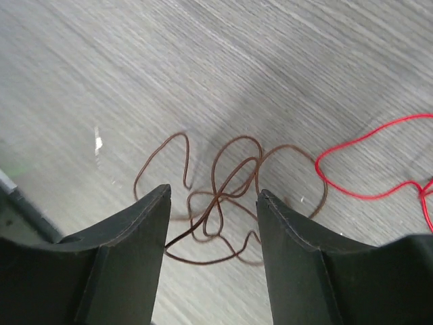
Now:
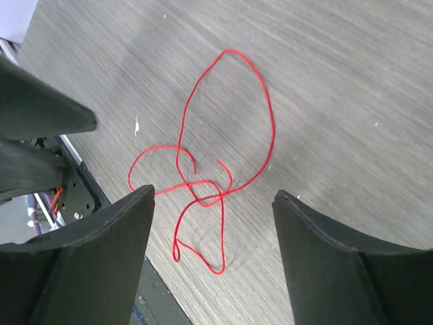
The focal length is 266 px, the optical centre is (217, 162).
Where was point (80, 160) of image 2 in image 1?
[12, 188]
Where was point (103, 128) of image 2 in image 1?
[42, 142]
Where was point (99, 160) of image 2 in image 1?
[44, 187]
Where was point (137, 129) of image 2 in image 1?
[98, 146]
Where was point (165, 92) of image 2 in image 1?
[138, 95]
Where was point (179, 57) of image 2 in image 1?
[156, 45]
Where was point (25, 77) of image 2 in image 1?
moved
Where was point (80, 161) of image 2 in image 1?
[10, 189]
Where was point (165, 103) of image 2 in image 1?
[140, 111]
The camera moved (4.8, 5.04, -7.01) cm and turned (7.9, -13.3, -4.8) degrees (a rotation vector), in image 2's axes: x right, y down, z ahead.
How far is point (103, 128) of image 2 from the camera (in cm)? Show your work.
Same point in image 1: (42, 142)
Lens distortion: small
Corrected for the turn = (42, 142) rotated by (-7.9, 13.3, 4.8) degrees = (121, 169)
Disparity in y = 169 − 128 = 41 px
Pixels from centre = 169 − 162 = 7 px
Depth = (focal length × move down − pixels from centre × move ahead) ÷ disparity = (266 × 5.04 − 7 × (-7.01)) ÷ 41 = (1340.64 − (-49.07)) ÷ 41 = 1389.71 ÷ 41 = 33.9 cm
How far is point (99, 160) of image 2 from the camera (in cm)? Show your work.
Same point in image 1: (44, 187)
Lens distortion: small
Corrected for the turn = (44, 187) rotated by (-7.9, 13.3, 4.8) degrees = (117, 209)
Disparity in y = 209 − 160 = 49 px
Pixels from centre = 209 − 162 = 47 px
Depth = (focal length × move down − pixels from centre × move ahead) ÷ disparity = (266 × 5.04 − 47 × (-7.01)) ÷ 49 = (1340.64 − (-329.47)) ÷ 49 = 1670.11 ÷ 49 = 34.1 cm
